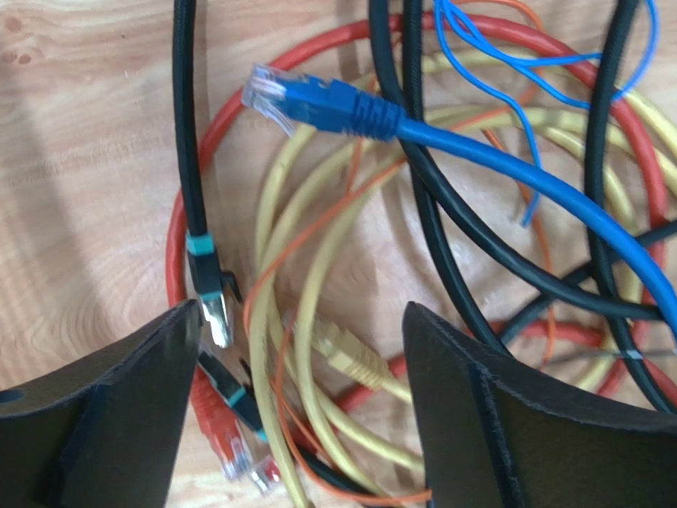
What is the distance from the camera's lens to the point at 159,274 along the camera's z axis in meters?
0.171

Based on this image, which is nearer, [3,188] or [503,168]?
[503,168]

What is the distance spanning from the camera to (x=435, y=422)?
0.370 feet

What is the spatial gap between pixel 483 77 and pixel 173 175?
0.115m

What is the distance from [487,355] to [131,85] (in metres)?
0.143

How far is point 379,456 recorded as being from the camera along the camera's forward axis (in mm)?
194

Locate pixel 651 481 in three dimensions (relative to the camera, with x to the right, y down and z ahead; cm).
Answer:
(3.3, 2.4, 5.0)

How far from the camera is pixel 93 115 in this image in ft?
0.512

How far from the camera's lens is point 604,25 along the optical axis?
6.44 inches

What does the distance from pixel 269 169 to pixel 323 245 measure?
35mm

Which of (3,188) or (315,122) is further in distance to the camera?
(3,188)

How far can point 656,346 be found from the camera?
19.4cm

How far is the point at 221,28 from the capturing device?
154mm

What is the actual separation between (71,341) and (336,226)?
0.116m

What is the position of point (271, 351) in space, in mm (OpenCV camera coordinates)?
(-26, 37, 170)

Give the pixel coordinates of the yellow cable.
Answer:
(352, 358)

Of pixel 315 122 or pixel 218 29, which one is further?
pixel 218 29

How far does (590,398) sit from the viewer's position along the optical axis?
0.081 meters
